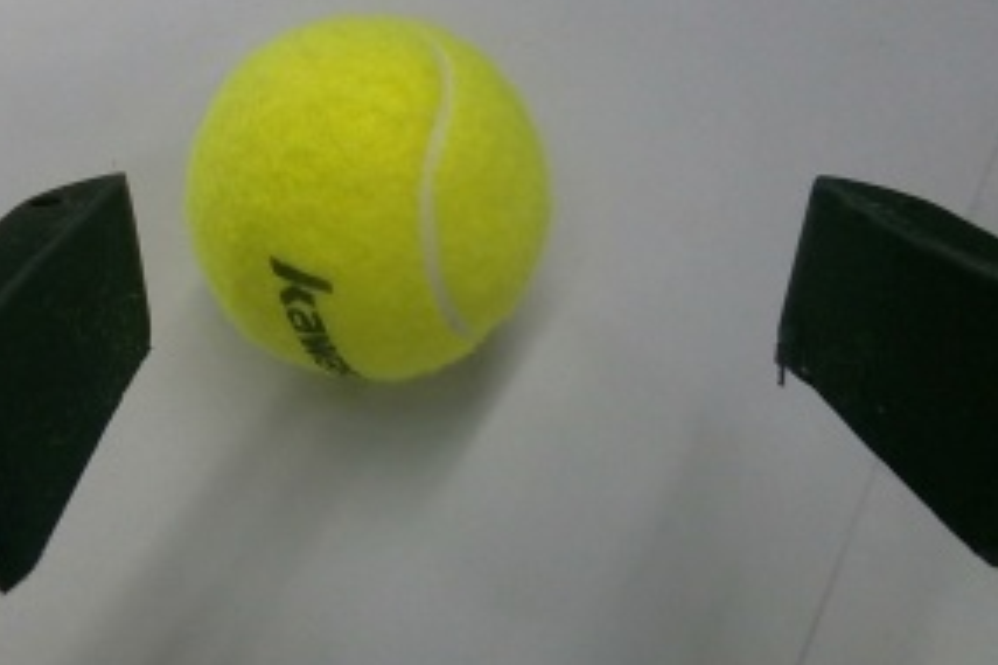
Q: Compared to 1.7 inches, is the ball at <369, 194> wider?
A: yep
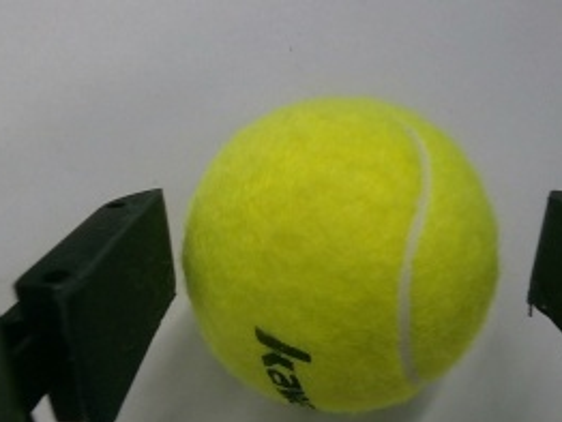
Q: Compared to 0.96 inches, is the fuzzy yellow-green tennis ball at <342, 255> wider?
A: yep
